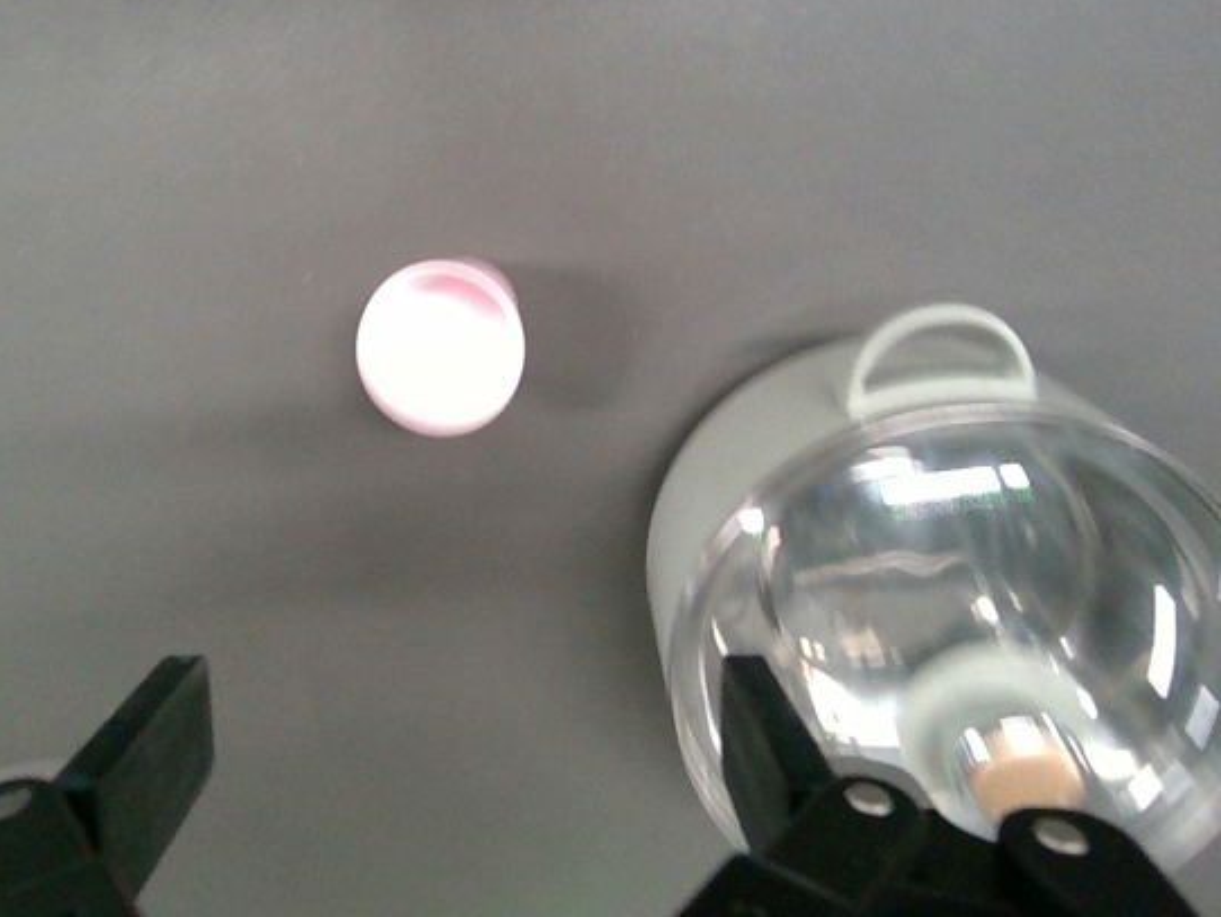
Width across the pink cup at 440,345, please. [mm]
Around 83 mm.

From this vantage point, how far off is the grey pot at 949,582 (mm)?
Around 449 mm.

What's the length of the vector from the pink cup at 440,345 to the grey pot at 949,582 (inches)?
Around 11.4 in.

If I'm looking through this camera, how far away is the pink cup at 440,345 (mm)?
Around 428 mm.

